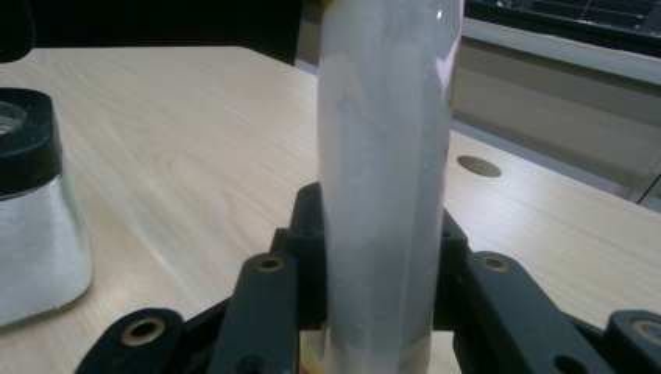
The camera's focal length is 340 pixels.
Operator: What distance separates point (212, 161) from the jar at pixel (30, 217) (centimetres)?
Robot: Roughly 17.3 cm.
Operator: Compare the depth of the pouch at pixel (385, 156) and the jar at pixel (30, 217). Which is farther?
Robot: The jar.
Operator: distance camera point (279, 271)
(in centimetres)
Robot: Roughly 6.9 cm.
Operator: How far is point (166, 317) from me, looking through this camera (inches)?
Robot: Roughly 2.4 in.
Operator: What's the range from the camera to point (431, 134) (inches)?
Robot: Roughly 2.4 in.
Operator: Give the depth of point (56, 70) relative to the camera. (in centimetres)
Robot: Roughly 41.4 cm.
